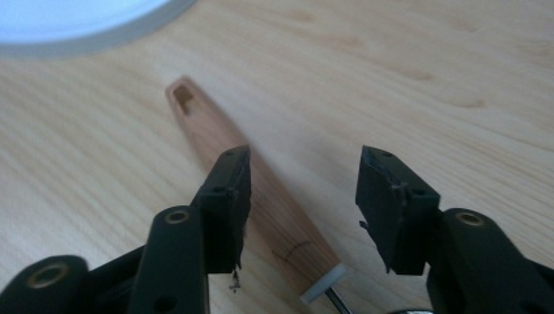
Checking: how far is the handle at pixel 208,128 from my camera right now?
From the lens, the handle at pixel 208,128 is about 151mm away.
How far do you reckon the surface at 303,118 is from the handle at pixel 208,128?
The surface at 303,118 and the handle at pixel 208,128 are 52mm apart.
Given the surface at 135,85 and the surface at 437,247, return the one closer to the camera.
Comparing the surface at 135,85 with the surface at 437,247, the nearer to the camera is the surface at 437,247.
is the surface at 335,119 behind the surface at 192,272 depth-wise
Yep.
